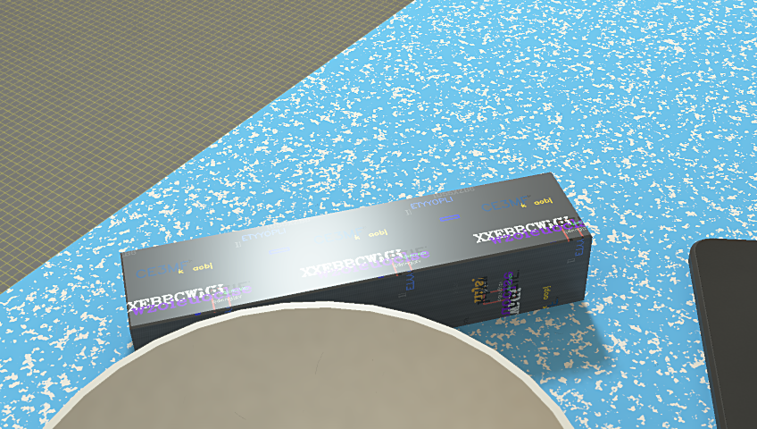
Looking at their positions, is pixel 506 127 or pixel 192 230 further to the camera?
pixel 506 127

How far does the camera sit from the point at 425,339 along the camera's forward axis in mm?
380

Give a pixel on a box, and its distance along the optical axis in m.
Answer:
[377, 260], 0.429 m

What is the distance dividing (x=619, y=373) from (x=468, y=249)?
0.076 meters

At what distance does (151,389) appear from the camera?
0.377 m

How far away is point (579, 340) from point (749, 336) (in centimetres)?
6.6

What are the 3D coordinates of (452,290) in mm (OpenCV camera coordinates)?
(29, 30, 436)

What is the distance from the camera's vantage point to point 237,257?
1.418 ft

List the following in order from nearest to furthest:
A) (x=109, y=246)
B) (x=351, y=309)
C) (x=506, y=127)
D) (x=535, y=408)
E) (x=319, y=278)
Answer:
(x=535, y=408) → (x=351, y=309) → (x=319, y=278) → (x=109, y=246) → (x=506, y=127)

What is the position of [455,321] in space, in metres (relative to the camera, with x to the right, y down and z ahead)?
(0.032, 0.044, 0.448)

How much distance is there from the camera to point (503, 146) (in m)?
0.546

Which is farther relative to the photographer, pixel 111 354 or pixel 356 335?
pixel 111 354

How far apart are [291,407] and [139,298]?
0.241 ft

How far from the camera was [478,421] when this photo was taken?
1.231ft

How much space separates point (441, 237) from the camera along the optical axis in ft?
1.438

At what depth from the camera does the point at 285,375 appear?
0.394 meters

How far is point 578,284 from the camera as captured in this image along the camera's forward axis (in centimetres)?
45.3

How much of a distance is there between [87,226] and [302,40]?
0.546 meters
